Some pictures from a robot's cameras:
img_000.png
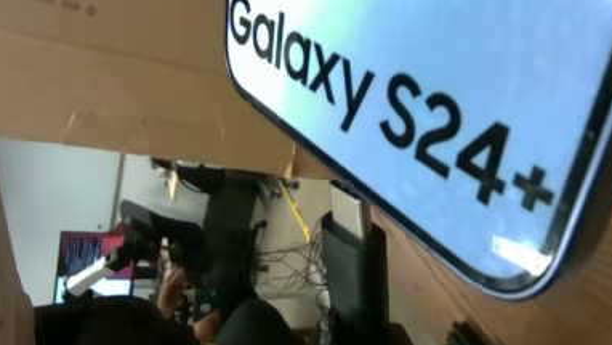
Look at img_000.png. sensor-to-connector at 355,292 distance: 0.09 m
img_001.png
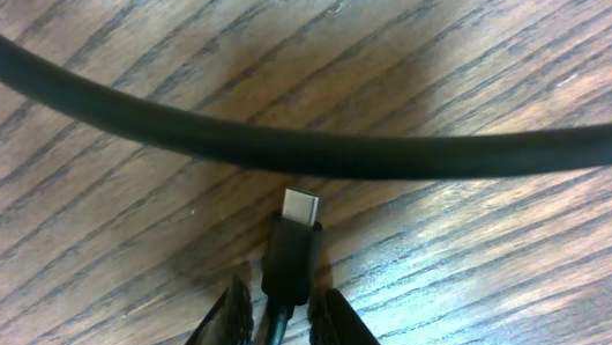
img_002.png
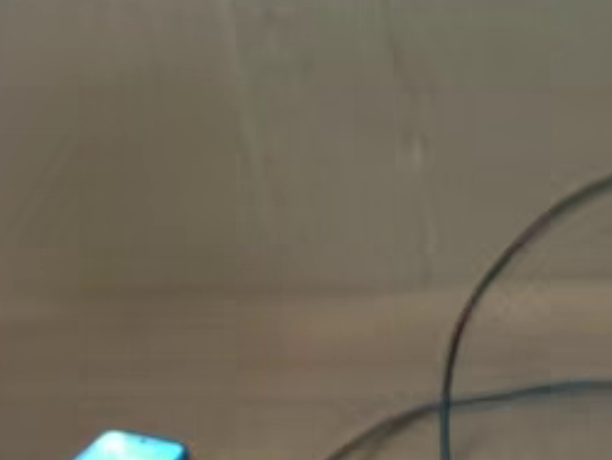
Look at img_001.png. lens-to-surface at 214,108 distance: 0.08 m
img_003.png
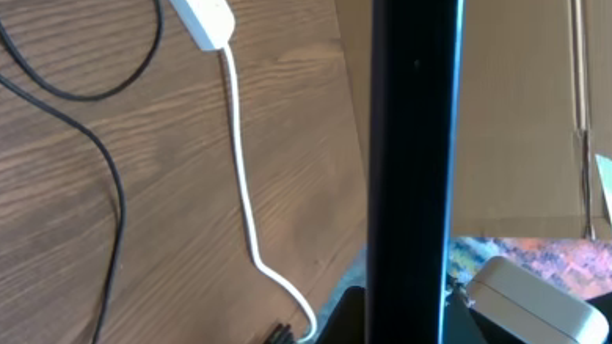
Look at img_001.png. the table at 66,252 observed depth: 0.09 m
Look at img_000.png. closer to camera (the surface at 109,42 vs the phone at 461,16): the phone at 461,16
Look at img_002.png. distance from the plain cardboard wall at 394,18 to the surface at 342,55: 0.05 m
